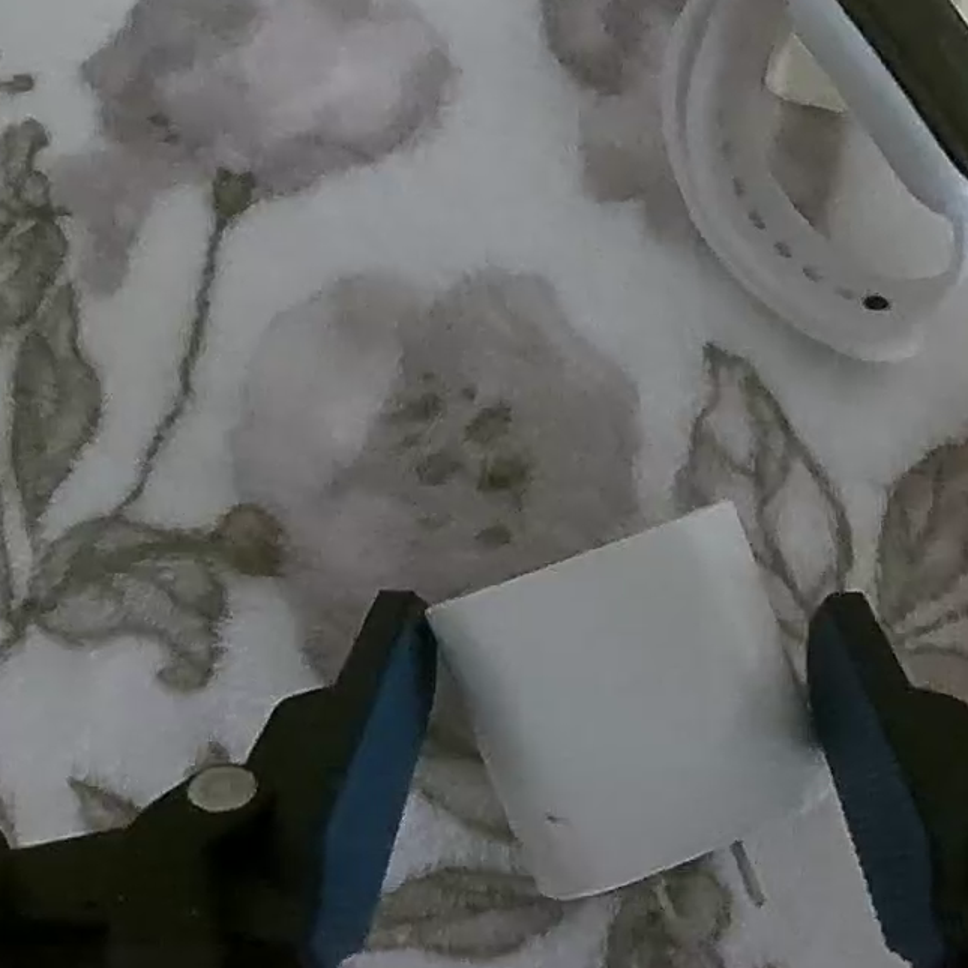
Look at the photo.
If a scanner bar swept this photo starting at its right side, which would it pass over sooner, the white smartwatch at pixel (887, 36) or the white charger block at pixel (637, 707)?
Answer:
the white smartwatch
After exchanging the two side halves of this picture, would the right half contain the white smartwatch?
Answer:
no
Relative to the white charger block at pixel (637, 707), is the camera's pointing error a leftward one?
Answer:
yes
